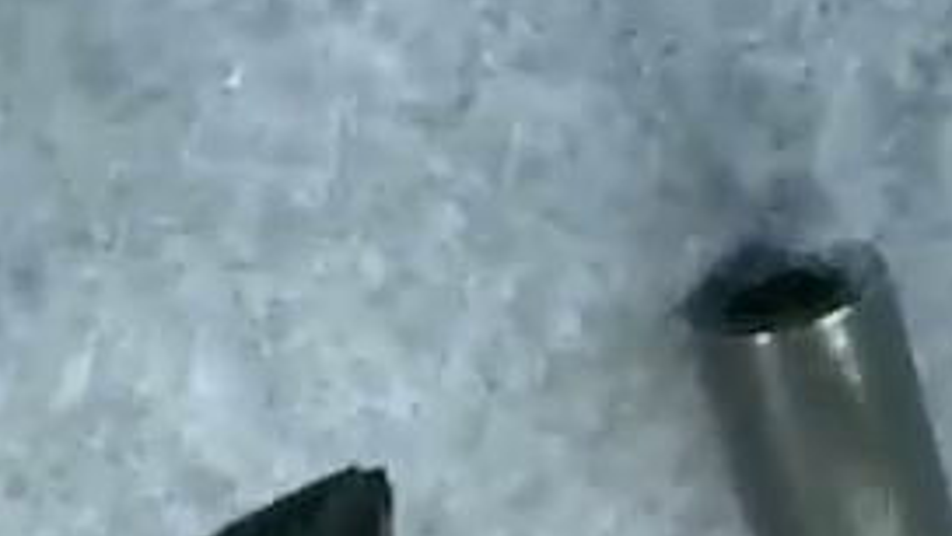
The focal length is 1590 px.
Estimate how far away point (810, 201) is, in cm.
15.0
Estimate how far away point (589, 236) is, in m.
0.15
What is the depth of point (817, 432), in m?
0.16
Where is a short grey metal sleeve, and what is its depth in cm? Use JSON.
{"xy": [810, 376], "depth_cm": 15.4}
